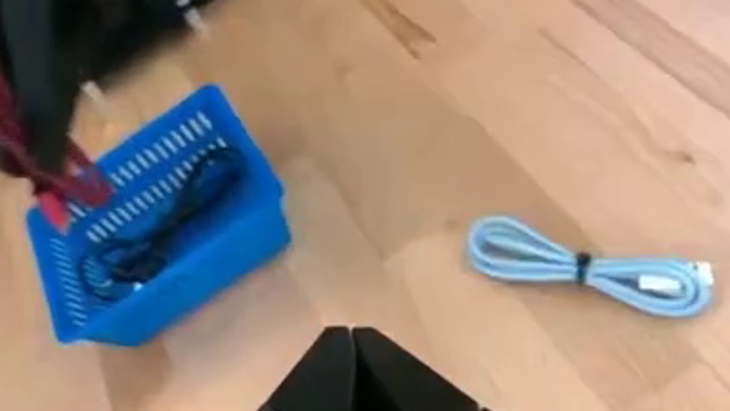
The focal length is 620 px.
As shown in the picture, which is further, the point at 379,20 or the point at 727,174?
the point at 379,20

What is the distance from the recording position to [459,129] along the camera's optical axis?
39.3 cm

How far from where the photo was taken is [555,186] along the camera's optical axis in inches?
14.03

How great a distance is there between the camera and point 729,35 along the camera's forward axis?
378mm

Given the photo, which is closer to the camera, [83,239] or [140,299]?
[140,299]

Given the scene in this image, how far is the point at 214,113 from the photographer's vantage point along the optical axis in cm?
39.7

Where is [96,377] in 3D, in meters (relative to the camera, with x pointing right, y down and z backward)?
(-0.170, 0.109, -0.367)

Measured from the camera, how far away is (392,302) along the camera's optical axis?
1.126ft

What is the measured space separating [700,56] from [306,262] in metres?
0.247

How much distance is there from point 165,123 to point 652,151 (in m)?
0.282

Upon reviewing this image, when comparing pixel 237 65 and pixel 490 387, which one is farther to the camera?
pixel 237 65

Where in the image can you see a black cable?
(153, 237)

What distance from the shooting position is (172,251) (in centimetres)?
39.5

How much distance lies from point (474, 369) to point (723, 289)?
0.385 feet

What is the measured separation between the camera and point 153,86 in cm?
49.4

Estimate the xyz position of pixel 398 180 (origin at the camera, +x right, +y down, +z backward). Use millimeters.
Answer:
(19, -15, -384)

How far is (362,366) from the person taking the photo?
0.089 meters

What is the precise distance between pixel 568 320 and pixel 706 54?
0.571 feet
